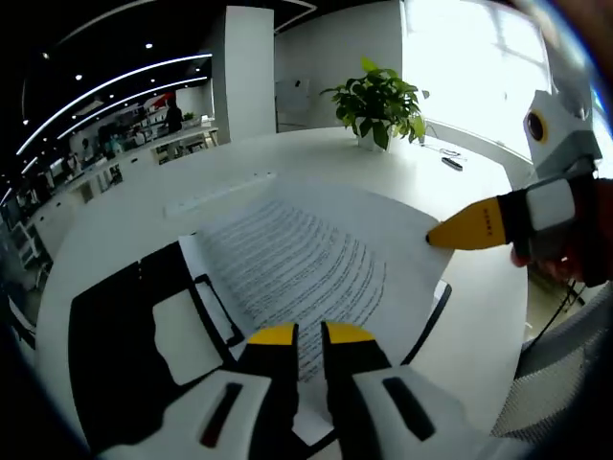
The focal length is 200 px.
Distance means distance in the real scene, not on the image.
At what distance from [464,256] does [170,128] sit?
15.446 ft

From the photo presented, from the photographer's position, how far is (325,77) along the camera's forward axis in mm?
2335

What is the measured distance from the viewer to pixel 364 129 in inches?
24.82

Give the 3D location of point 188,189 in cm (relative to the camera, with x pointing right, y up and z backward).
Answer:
(-30.9, 10.4, -44.1)

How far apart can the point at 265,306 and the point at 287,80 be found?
3.71 metres

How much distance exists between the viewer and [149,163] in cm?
155.8

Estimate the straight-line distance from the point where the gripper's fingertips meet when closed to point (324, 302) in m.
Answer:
0.07

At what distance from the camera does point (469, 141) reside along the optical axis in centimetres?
141.3

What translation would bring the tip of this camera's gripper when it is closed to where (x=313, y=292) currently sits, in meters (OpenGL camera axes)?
(0.001, -0.002, -0.075)

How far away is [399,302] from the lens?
17.4 centimetres

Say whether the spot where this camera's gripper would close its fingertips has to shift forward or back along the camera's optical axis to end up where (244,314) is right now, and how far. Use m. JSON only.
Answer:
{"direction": "forward", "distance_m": 0.053}

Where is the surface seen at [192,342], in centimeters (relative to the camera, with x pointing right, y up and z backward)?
(-10.9, -10.4, -14.3)

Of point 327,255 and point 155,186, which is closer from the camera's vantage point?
point 327,255

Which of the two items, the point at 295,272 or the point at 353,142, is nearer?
the point at 295,272

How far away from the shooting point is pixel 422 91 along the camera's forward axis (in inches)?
21.77

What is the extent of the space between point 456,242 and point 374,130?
64.0 cm

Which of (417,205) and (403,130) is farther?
(403,130)

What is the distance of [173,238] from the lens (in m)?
0.28

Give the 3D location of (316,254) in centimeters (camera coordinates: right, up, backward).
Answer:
(0.8, -2.8, -23.1)

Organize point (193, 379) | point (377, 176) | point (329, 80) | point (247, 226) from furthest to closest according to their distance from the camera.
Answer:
point (329, 80) → point (377, 176) → point (247, 226) → point (193, 379)

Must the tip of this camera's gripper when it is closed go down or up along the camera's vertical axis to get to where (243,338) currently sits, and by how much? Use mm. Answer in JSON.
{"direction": "down", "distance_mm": 35}

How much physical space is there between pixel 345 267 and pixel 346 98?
2.276 ft

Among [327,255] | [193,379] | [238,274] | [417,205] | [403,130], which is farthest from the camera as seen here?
[403,130]

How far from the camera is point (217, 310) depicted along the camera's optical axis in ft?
0.56

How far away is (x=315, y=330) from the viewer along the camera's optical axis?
0.518ft

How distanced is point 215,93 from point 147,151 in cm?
137.1

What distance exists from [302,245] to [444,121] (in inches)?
89.95
